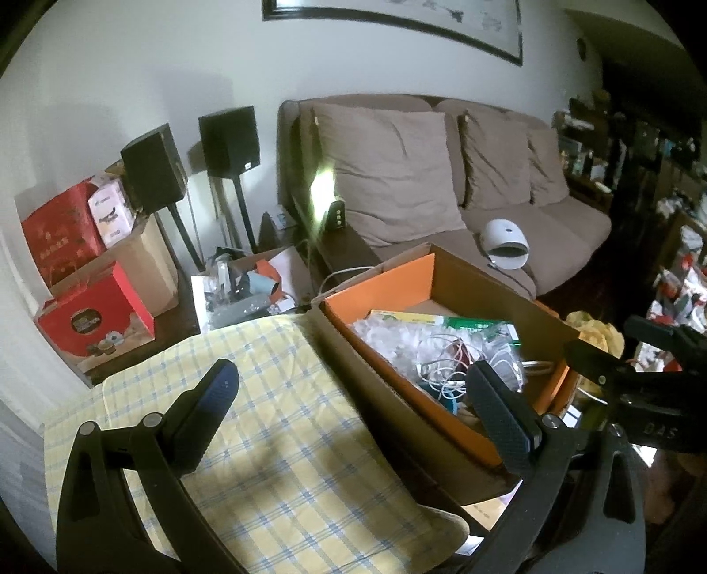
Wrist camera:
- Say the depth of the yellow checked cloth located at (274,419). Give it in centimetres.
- The yellow checked cloth located at (274,419) appears at a camera distance of 29.6cm.
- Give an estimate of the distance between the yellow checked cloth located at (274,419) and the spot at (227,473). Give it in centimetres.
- The 3D distance between the yellow checked cloth located at (274,419) and the spot at (227,473) comes to 9.4cm.
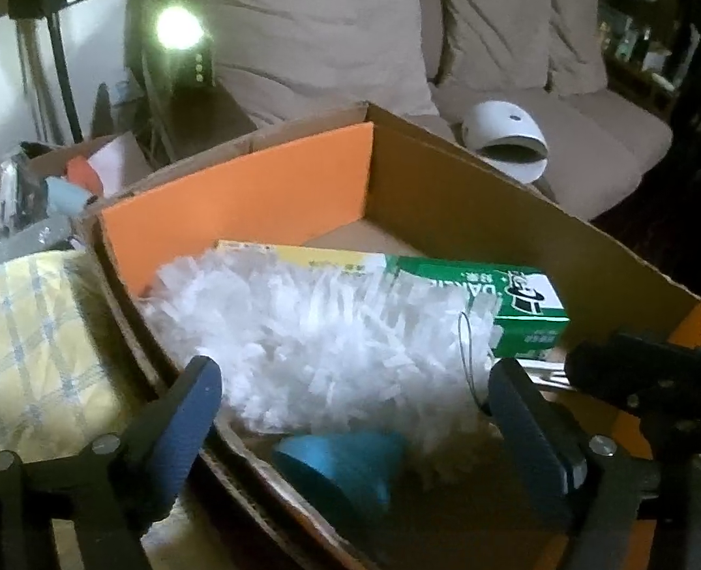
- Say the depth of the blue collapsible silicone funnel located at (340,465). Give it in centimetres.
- The blue collapsible silicone funnel located at (340,465) appears at a camera distance of 13.9cm.
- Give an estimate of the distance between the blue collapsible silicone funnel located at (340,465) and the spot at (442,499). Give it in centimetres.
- The 3D distance between the blue collapsible silicone funnel located at (340,465) and the spot at (442,499) comes to 8.4cm.
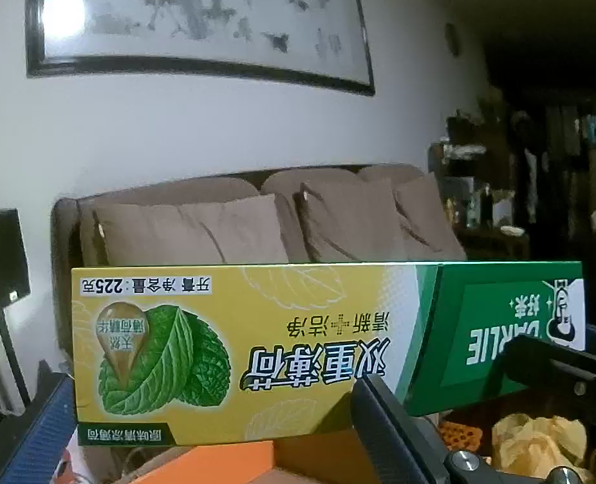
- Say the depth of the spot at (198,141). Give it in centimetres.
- The spot at (198,141) appears at a camera distance of 129.5cm.
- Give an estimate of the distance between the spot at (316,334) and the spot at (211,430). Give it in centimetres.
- The 3D distance between the spot at (316,334) and the spot at (211,430) comes to 4.1cm.
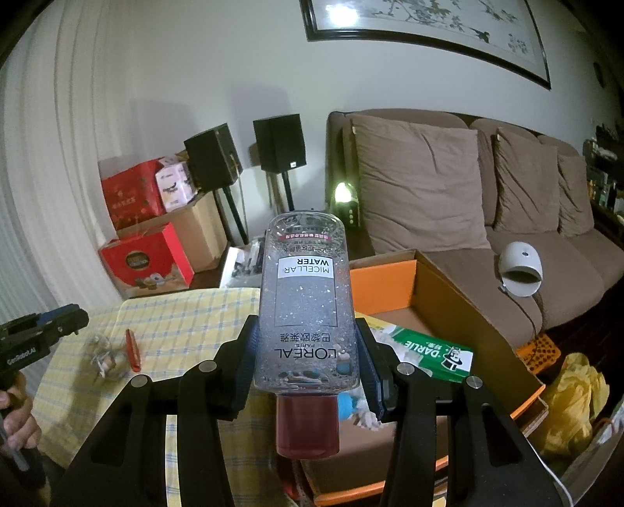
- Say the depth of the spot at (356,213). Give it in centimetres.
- The spot at (356,213) appears at a camera distance of 60.6cm.
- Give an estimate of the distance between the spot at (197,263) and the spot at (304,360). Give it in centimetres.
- The 3D distance between the spot at (197,263) and the spot at (304,360) comes to 86.8cm.
